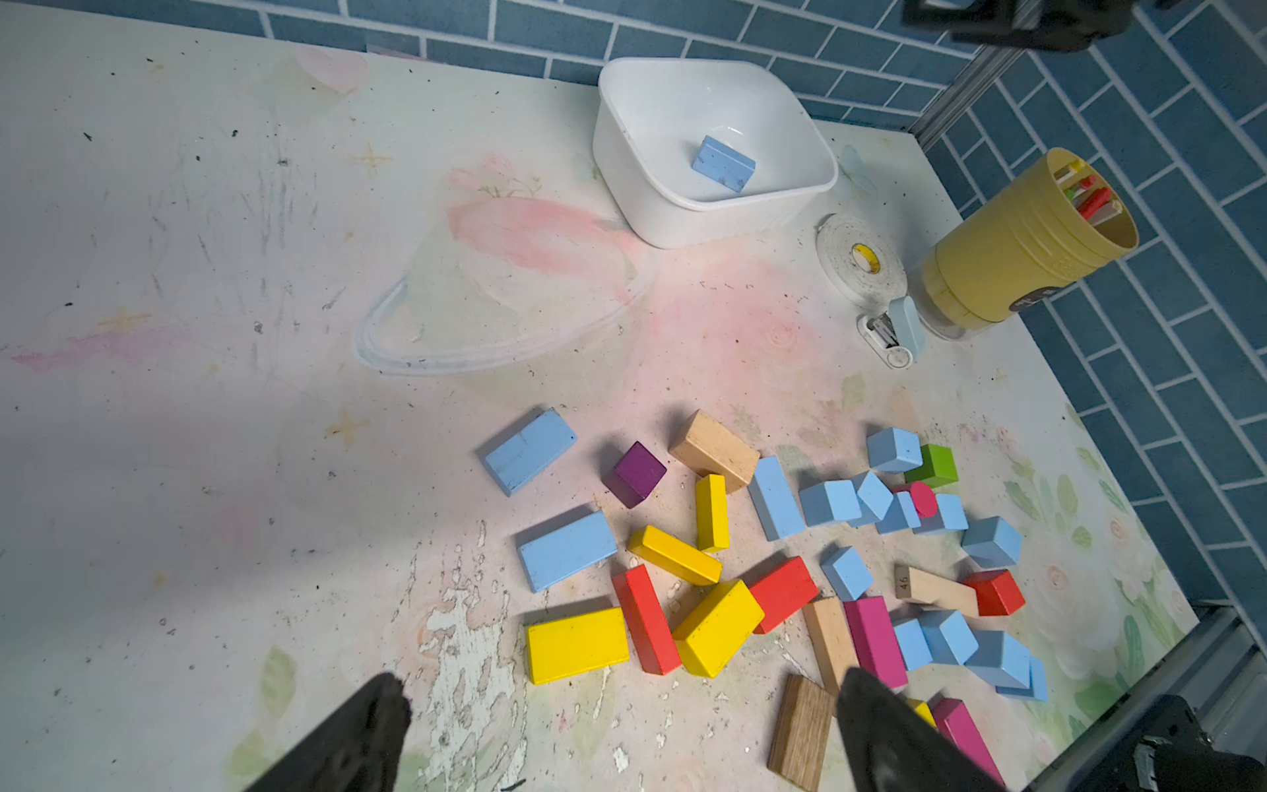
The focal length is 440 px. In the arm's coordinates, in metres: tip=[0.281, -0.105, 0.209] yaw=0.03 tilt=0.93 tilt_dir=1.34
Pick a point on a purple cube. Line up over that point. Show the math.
Purple cube: at (635, 474)
Where the gripper would land: (508, 650)
Error right in the picture ≈ 0.072 m
Error up in the picture ≈ 0.102 m
Picture right, in the arm's axes = (cos(yaw), sin(yaw)) = (cos(0.03), sin(0.03)) = (1.000, 0.030)
Picture up, in the arm's axes = (-sin(yaw), cos(yaw)) = (-0.030, 1.000)
Move = error right × picture right + error up × picture up = 0.072 × (1.000, 0.030) + 0.102 × (-0.030, 1.000) = (0.069, 0.104) m
New position = tip + move = (0.281, -0.105) + (0.069, 0.104) = (0.350, -0.001) m
Length of the move = √(0.069² + 0.104²) = 0.125 m
Lined up to begin with (within 0.02 m)? 0.125 ≥ 0.02, so no
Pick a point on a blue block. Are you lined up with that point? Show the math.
Blue block: at (530, 452)
Where the gripper would land: (508, 650)
Error right in the picture ≈ 0.001 m
Error up in the picture ≈ 0.113 m
Picture right, in the arm's axes = (cos(yaw), sin(yaw)) = (cos(0.03), sin(0.03)) = (1.000, 0.030)
Picture up, in the arm's axes = (-sin(yaw), cos(yaw)) = (-0.030, 1.000)
Move = error right × picture right + error up × picture up = 0.001 × (1.000, 0.030) + 0.113 × (-0.030, 1.000) = (-0.002, 0.113) m
New position = tip + move = (0.281, -0.105) + (-0.002, 0.113) = (0.279, 0.008) m
Length of the move = √((-0.002)² + 0.113²) = 0.113 m
Lined up (within 0.02 m)? 0.113 ≥ 0.02, so no
